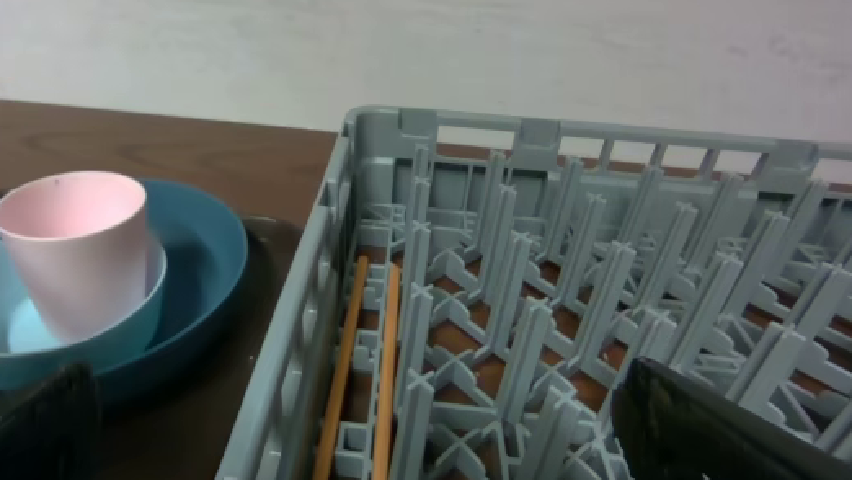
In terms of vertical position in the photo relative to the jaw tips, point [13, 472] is further down.
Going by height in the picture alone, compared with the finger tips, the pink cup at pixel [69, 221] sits higher.
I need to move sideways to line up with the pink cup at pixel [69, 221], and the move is 17 cm to the left.
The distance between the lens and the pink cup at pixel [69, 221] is 31 cm.
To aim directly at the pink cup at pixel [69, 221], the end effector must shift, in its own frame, down.
